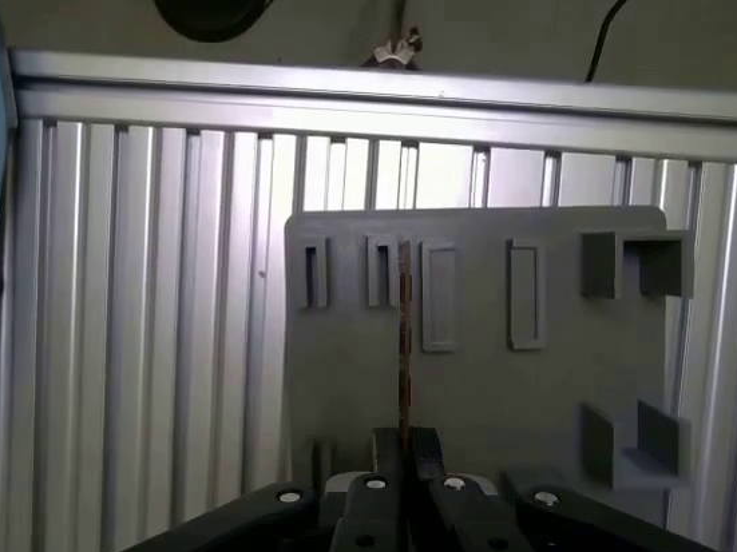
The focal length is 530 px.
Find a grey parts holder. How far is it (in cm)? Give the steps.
Pixel: (538, 304)
Edges: (285, 361), (662, 364)
Apparent size = sqrt((662 - 285)^2 + (364 - 361)^2) = 377 px
Real size ≈ 20.7 cm
Distance = focal length * real size / apparent size = 530 * 20.7 / 377 = 29.1 cm
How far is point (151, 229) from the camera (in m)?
0.292
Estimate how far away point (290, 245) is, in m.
0.284
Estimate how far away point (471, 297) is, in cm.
28.4
